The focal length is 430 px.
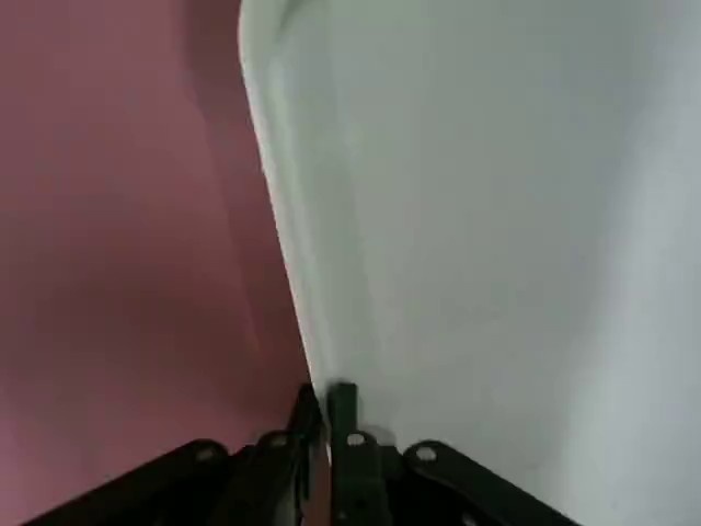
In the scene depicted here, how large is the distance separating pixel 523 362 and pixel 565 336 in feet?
0.06

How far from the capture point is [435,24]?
0.377ft

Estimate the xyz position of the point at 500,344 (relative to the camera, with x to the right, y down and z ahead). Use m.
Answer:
(0.050, 0.026, 0.144)

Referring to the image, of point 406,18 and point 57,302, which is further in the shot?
point 57,302

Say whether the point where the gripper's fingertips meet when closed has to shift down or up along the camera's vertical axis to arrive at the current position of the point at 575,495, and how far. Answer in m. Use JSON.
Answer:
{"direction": "down", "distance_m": 0.039}

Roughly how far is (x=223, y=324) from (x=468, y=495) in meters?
0.09

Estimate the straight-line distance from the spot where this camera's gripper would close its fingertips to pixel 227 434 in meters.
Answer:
0.04

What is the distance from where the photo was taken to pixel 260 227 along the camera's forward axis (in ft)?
0.42

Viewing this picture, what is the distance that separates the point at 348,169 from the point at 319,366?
0.06 meters

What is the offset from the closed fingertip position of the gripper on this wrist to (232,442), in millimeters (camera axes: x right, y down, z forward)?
(-37, 15, 6)

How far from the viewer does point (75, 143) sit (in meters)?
0.12

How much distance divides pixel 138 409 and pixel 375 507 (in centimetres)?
11.2

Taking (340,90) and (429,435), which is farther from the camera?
(429,435)

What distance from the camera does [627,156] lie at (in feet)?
0.43

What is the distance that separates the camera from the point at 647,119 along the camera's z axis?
0.427ft

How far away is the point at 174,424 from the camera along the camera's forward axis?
0.514 ft

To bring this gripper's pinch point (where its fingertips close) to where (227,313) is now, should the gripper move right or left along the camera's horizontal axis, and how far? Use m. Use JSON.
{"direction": "left", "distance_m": 0.034}

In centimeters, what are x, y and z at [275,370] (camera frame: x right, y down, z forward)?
(-2.7, 3.6, 15.0)

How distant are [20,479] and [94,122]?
13.6 cm

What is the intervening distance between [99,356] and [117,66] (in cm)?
9.4

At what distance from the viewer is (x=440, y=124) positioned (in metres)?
0.12

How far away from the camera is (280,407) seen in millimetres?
159

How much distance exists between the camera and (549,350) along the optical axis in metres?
0.15

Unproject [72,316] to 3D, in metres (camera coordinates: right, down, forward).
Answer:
(-0.093, 0.016, 0.140)
